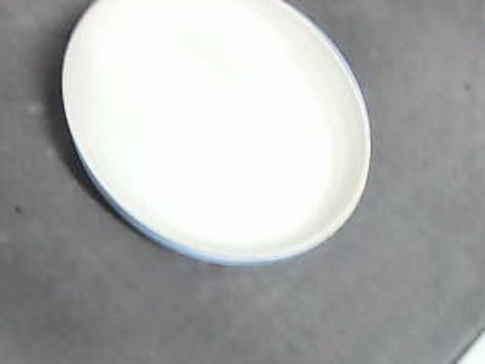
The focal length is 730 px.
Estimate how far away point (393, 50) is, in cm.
54.7
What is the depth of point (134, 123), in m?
0.457
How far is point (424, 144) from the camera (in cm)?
53.1
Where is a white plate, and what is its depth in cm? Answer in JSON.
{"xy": [218, 110], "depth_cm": 47.9}
